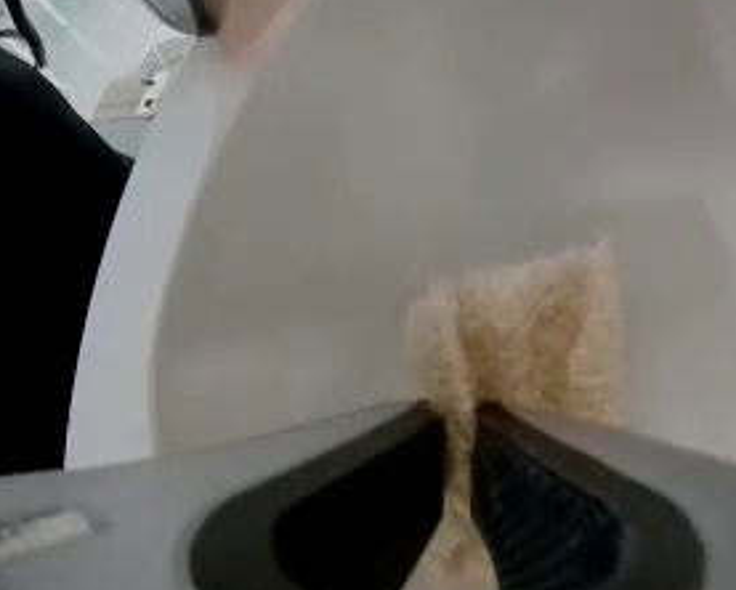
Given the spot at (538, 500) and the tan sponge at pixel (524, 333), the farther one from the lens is the tan sponge at pixel (524, 333).
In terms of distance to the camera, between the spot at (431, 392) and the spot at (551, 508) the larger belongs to the spot at (431, 392).
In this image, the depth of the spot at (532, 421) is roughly 9.9 cm.
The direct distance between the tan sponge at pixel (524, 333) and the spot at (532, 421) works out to 2.4 cm.
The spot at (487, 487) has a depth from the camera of 10.7 cm.
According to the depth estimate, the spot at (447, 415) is 10.9 cm from the camera.
